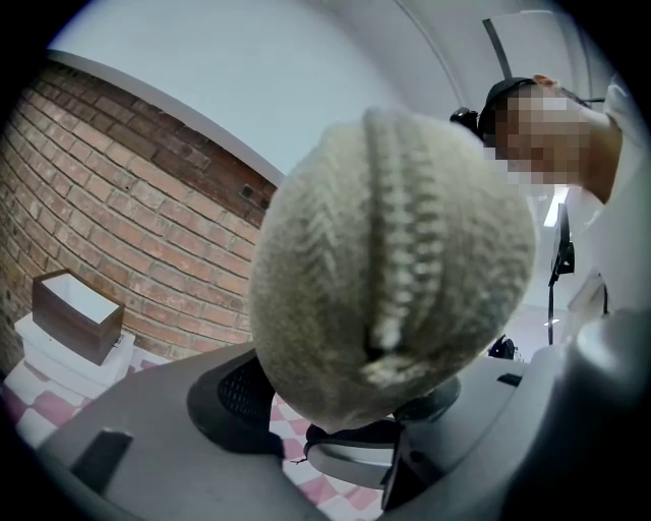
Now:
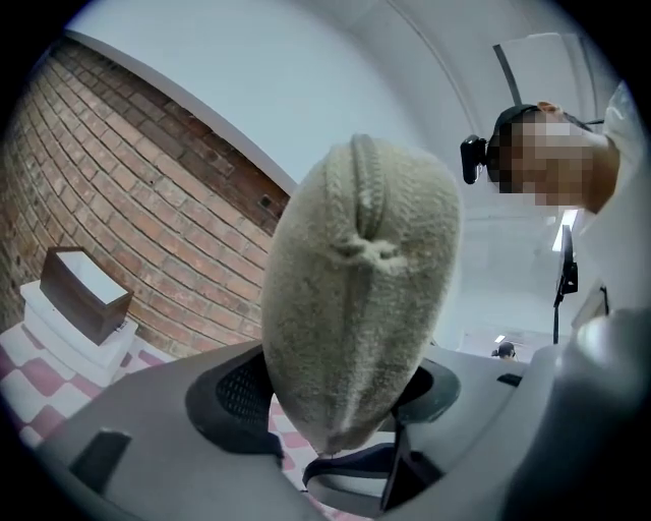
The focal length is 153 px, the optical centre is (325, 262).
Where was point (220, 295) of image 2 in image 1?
[211, 294]
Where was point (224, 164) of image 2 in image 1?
[199, 157]
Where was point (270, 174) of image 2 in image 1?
[248, 162]
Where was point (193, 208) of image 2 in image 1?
[173, 208]
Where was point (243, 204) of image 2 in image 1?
[224, 196]
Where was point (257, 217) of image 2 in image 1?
[240, 208]
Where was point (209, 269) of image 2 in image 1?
[196, 268]
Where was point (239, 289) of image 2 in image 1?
[230, 285]
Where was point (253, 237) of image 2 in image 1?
[238, 230]
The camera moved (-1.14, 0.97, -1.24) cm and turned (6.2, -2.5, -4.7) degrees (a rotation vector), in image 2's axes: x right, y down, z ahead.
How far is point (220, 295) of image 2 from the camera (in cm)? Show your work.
Match in image 1: (211, 294)
Lens distortion: too large to triangulate
Depth ~ 43.4 cm
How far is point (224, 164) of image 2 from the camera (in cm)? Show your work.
Match in image 1: (199, 157)
Lens distortion: too large to triangulate
Depth ~ 41.1 cm
